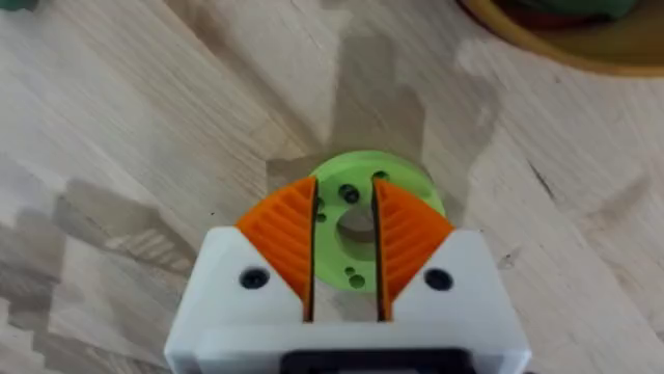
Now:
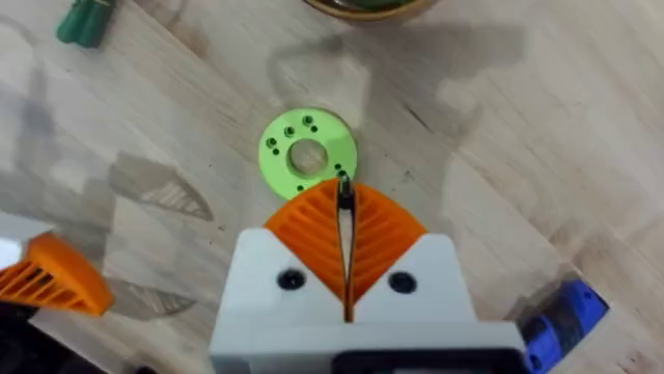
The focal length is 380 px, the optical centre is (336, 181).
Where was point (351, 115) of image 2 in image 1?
[443, 169]
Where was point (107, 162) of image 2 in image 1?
[52, 190]
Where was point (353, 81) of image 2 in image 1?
[458, 119]
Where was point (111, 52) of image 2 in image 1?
[58, 21]
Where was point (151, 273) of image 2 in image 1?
[118, 337]
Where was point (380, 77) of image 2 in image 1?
[503, 118]
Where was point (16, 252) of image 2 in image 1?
out of view
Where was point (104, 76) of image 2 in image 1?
[45, 60]
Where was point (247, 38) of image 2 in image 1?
[295, 28]
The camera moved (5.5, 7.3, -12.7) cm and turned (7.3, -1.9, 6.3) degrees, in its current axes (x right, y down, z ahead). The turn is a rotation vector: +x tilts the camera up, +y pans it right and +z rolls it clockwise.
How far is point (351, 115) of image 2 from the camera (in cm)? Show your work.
Same point in image 1: (443, 169)
Lens distortion: small
With the camera's turn undone = (443, 169) rotated by (-7.3, 1.9, -6.3) degrees = (458, 205)
Parallax in x = 458 − 351 = 107 px
Pixels from centre = 458 − 336 = 122 px
Depth = (focal length × move right − pixels from centre × move ahead) ÷ parallax = (380 × 5.5 − 122 × (-12.7)) ÷ 107 = (2090 − (-1549.4)) ÷ 107 = 3639.4 ÷ 107 = 34.0 cm
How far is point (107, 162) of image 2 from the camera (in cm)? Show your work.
Same point in image 1: (52, 190)
Lens distortion: small
With the camera's turn undone = (52, 190) rotated by (-7.3, 1.9, -6.3) degrees = (72, 268)
Parallax in y = 268 − 162 = 106 px
Pixels from centre = 268 − 181 = 87 px
Depth = (focal length × move down − pixels from centre × move ahead) ÷ parallax = (380 × 7.3 − 87 × (-12.7)) ÷ 106 = (2774 − (-1104.9)) ÷ 106 = 3878.9 ÷ 106 = 36.6 cm
